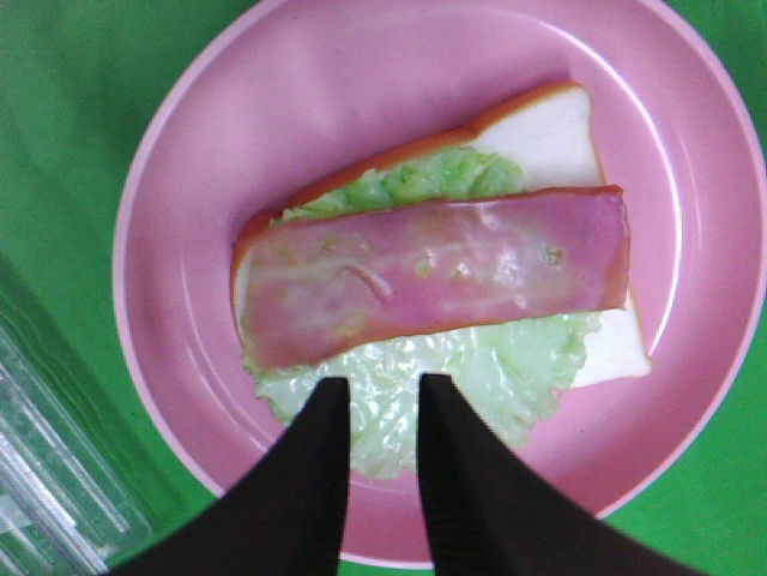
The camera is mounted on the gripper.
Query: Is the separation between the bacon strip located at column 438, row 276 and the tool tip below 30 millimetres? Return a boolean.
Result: False
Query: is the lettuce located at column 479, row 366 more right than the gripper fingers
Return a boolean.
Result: True
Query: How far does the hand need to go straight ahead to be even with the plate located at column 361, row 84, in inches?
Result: Approximately 3.6 inches.
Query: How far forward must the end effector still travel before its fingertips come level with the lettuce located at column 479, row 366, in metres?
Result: Approximately 0.071 metres.
